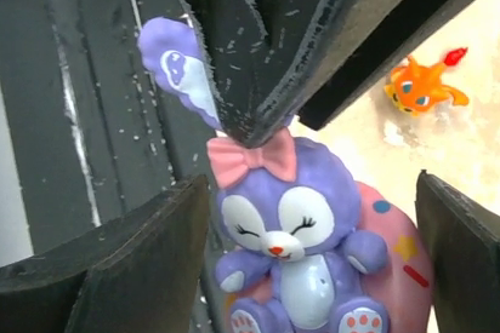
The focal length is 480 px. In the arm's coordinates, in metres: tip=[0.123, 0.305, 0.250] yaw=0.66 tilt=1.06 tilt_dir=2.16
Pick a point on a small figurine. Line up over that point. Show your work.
Small figurine: at (325, 276)
Going straight down, the gripper lands at: (311, 180)
Offset right in the picture ≈ 0.000 m
Offset up in the picture ≈ -0.025 m
Picture right, in the arm's axes = (cos(yaw), sin(yaw)) = (cos(0.66), sin(0.66)) = (0.790, 0.613)
Picture up, in the arm's axes = (-sin(yaw), cos(yaw)) = (-0.613, 0.790)
Move = offset right × picture right + offset up × picture up = 0.000 × (0.790, 0.613) + (-0.025) × (-0.613, 0.790) = (0.015, -0.020) m
Target = tip + move = (0.123, 0.305) + (0.015, -0.020) = (0.138, 0.285) m
Length of the move = √(0.015² + (-0.020)²) = 0.025 m
Lined up before moving (within 0.02 m)? 0.025 ≥ 0.02, so no
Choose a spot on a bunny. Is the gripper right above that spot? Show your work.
Bunny: at (288, 200)
Going straight down, the gripper lands at: (311, 180)
Offset right in the picture ≈ -0.011 m
Offset up in the picture ≈ -0.007 m
Picture right, in the arm's axes = (cos(yaw), sin(yaw)) = (cos(0.66), sin(0.66)) = (0.790, 0.613)
Picture up, in the arm's axes = (-sin(yaw), cos(yaw)) = (-0.613, 0.790)
Move = offset right × picture right + offset up × picture up = -0.011 × (0.790, 0.613) + (-0.007) × (-0.613, 0.790) = (-0.004, -0.012) m
Target = tip + move = (0.123, 0.305) + (-0.004, -0.012) = (0.119, 0.293) m
Length of the move = √((-0.004)² + (-0.012)²) = 0.013 m
Lined up (within 0.02 m)? 0.013 < 0.02, so yes
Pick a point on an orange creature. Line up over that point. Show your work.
Orange creature: at (415, 89)
Going straight down, the gripper lands at: (311, 180)
Offset right in the picture ≈ 0.098 m
Offset up in the picture ≈ 0.079 m
Picture right, in the arm's axes = (cos(yaw), sin(yaw)) = (cos(0.66), sin(0.66)) = (0.790, 0.613)
Picture up, in the arm's axes = (-sin(yaw), cos(yaw)) = (-0.613, 0.790)
Move = offset right × picture right + offset up × picture up = 0.098 × (0.790, 0.613) + 0.079 × (-0.613, 0.790) = (0.029, 0.122) m
Target = tip + move = (0.123, 0.305) + (0.029, 0.122) = (0.152, 0.427) m
Length of the move = √(0.029² + 0.122²) = 0.125 m
Lined up before moving (within 0.02 m)? 0.125 ≥ 0.02, so no
